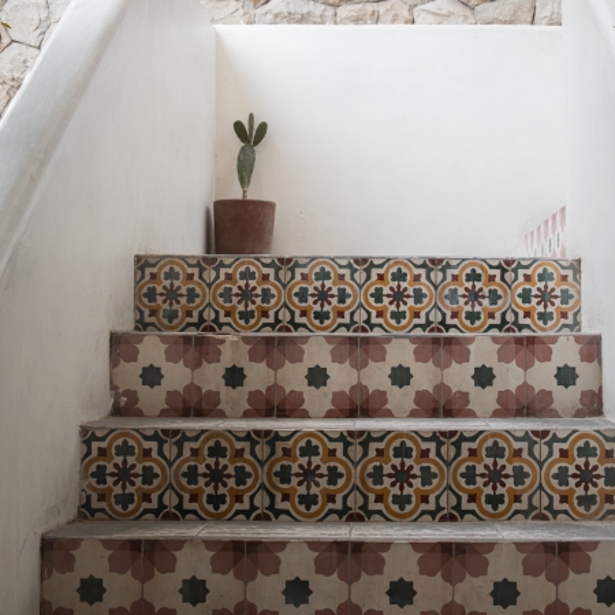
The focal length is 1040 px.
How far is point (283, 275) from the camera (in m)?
2.68
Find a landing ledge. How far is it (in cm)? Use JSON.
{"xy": [350, 529], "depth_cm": 212.7}
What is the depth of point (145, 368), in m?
2.42
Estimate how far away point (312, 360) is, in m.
2.42
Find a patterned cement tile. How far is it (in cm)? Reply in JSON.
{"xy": [125, 474], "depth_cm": 219.4}
